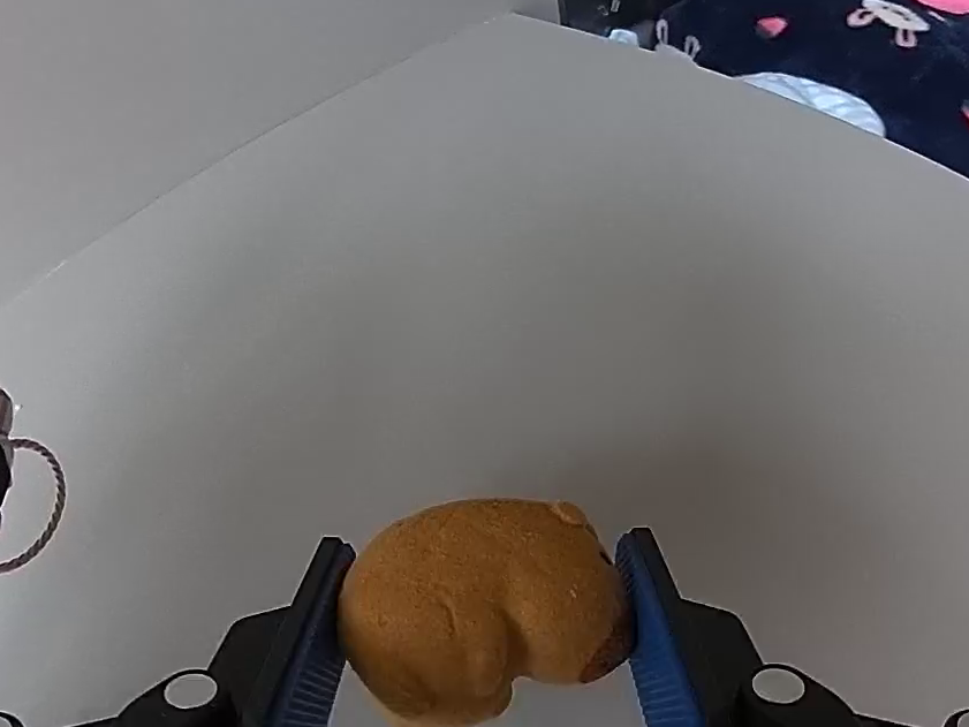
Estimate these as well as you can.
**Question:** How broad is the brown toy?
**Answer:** 42 mm

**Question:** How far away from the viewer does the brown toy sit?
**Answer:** 99 mm

